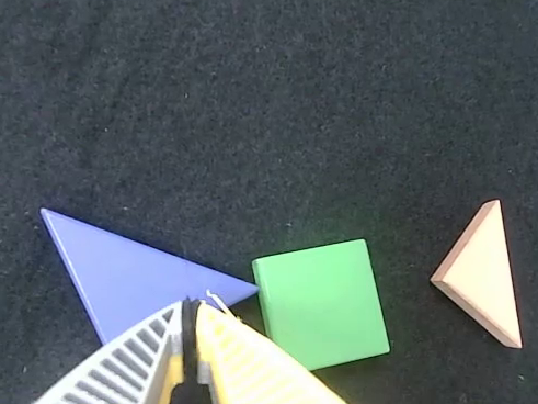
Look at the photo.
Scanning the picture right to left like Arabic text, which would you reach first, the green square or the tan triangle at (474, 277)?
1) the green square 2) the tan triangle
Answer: 2
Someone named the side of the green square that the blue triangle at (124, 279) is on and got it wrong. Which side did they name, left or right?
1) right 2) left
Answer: 1
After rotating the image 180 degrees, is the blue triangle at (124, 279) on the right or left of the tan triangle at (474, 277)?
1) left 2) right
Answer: 2
